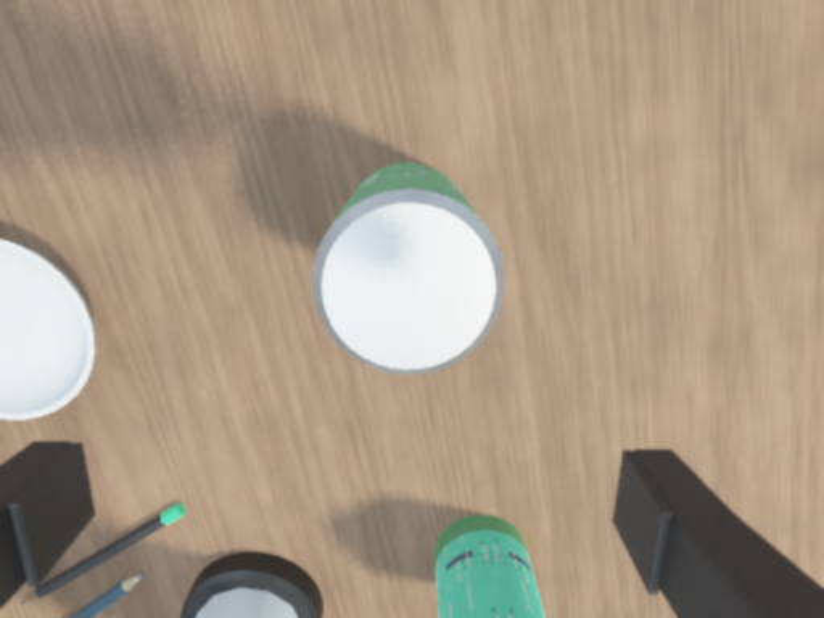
> What's the along-axis gap between the gripper tips and the pen at pixel <108, 597>, in inches?
8.2 inches
> What is the distance that the fingertips are from the bowl at pixel <41, 335>, in inches?
11.6 inches
> How much do the fingers need to go left or right to get in line with the pen at pixel <108, 597>, in inches?
7.4 inches left
> In the tool frame, what is the left/right and up/down move toward the pencil at pixel <107, 552>, in inches?
7.2 inches left / 7.8 inches down
> The spot at pixel <163, 522> sits on which side of the fingers, left or right?
Left
> Determine whether the spot at pixel <597, 370> is positioned to the right of the gripper in the frame. True or false?
True
> How far must you still advance to be level with the can at pixel <407, 272>, in inches?
3.8 inches
